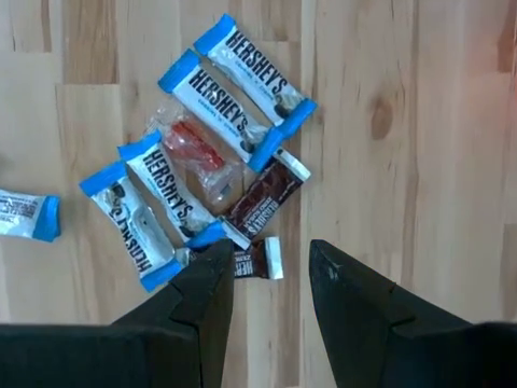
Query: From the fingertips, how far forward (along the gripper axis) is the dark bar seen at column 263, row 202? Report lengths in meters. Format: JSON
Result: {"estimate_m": 0.146}
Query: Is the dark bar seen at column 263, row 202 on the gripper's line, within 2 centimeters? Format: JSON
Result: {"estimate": false}
